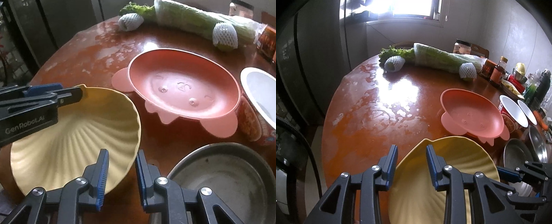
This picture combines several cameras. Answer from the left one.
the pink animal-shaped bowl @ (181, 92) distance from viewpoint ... 20 cm
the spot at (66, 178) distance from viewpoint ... 12 cm
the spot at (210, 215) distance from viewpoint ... 5 cm
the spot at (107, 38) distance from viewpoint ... 34 cm
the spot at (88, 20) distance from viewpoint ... 73 cm
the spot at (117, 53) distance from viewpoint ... 28 cm
